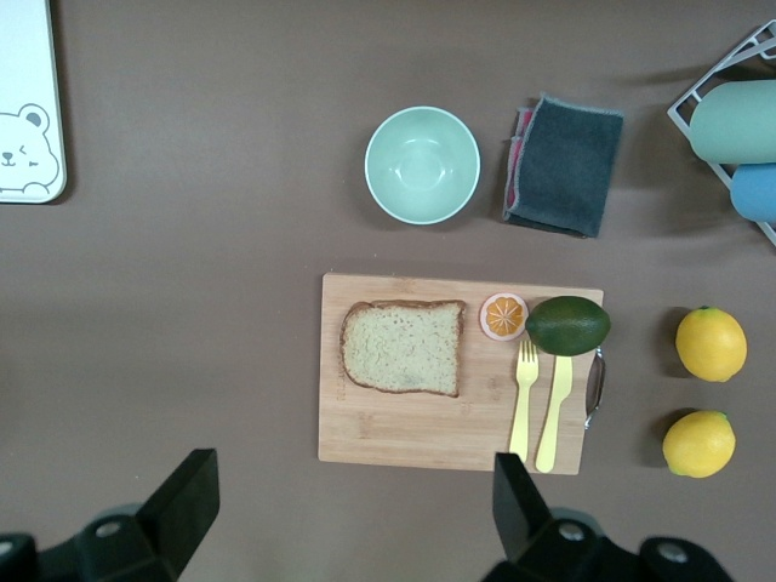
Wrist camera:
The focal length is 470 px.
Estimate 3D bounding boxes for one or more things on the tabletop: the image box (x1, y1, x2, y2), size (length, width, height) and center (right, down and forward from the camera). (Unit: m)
yellow lemon: [675, 307, 747, 382]; [0.082, 0.059, 0.055]; [0.367, 0.058, 0.539] m
dark blue cloth: [503, 96, 623, 238]; [0.141, 0.112, 0.043]; [0.195, -0.137, 0.518] m
mint green bowl: [365, 107, 480, 224]; [0.119, 0.118, 0.047]; [0.036, -0.136, 0.520] m
yellow lemon: [662, 410, 736, 478]; [0.085, 0.056, 0.057]; [0.366, 0.178, 0.558] m

